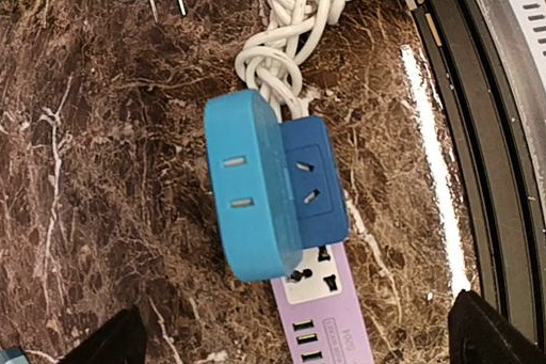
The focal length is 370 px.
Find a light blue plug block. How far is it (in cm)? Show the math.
Location: (247, 162)
Edges: (235, 93), (268, 279)
Size in pixels = sqrt((268 - 235)^2 + (279 - 93)^2) = 189 px
Real size ≈ 6.0 cm
Distance from the camera = focal length * real size / size in pixels = 370 * 6.0 / 189 = 11.7 cm
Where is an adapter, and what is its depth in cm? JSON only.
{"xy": [321, 316], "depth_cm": 20.2}
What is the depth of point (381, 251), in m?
0.232
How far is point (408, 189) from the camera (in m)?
0.237
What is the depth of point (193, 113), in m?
0.280
